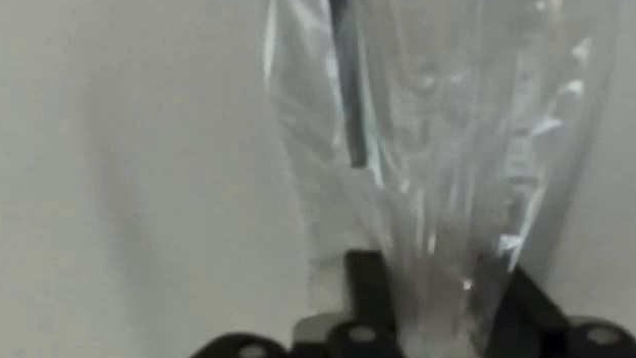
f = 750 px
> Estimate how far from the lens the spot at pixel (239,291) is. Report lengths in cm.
17.1 centimeters.
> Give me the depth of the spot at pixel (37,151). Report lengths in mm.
160 millimeters.
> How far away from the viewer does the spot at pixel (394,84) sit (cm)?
15.4 centimeters.
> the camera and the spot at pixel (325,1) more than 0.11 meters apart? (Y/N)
Y.
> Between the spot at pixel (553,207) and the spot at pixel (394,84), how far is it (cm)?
4.5 centimeters.
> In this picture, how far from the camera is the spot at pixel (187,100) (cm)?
15.7 centimeters.
